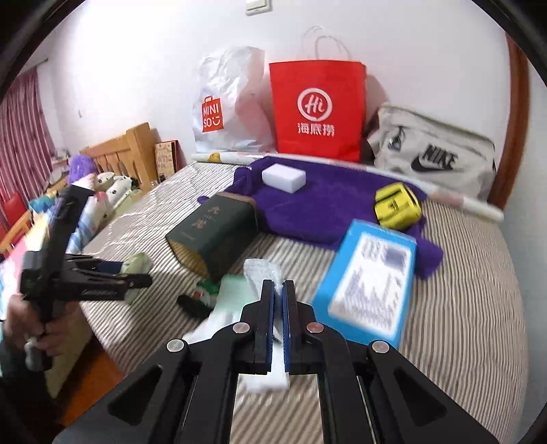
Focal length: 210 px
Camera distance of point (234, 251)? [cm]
28.7 centimeters.
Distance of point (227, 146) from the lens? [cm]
54.3 centimeters.
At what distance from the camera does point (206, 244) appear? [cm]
23.9 centimeters.
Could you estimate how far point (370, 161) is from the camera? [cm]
51.9 centimeters.
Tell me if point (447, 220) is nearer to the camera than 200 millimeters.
No.
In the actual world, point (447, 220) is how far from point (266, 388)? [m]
0.436 meters.
